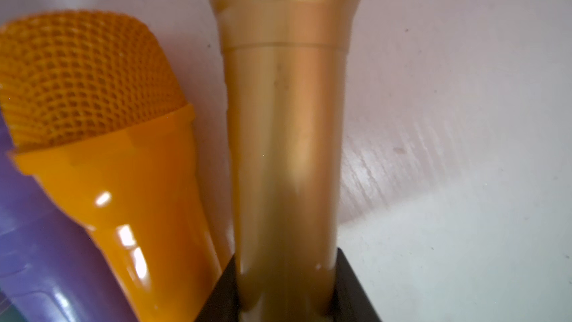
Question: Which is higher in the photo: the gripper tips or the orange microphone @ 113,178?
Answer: The orange microphone @ 113,178.

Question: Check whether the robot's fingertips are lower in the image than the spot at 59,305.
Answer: No.

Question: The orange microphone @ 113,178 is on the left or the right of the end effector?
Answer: Left.

